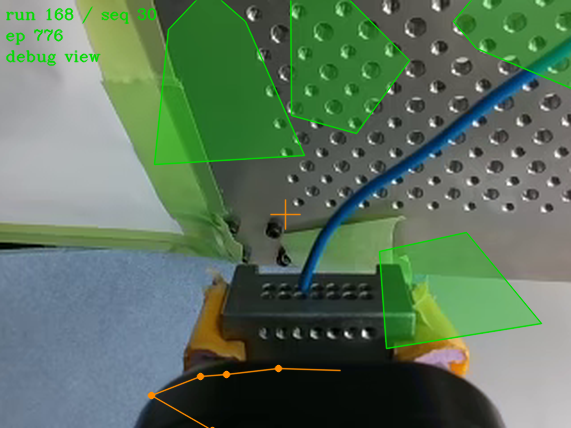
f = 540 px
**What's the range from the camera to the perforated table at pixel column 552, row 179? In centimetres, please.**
28.7

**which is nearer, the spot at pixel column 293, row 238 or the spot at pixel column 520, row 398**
spot at pixel column 293, row 238

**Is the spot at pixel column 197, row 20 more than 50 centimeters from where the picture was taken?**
nope

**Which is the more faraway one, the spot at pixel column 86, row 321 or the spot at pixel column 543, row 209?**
spot at pixel column 86, row 321

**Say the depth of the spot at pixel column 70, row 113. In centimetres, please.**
32.4

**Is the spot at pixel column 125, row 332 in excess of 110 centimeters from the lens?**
nope

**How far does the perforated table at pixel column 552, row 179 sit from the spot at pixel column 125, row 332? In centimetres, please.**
37.4

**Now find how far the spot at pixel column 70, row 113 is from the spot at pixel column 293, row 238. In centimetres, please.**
15.5

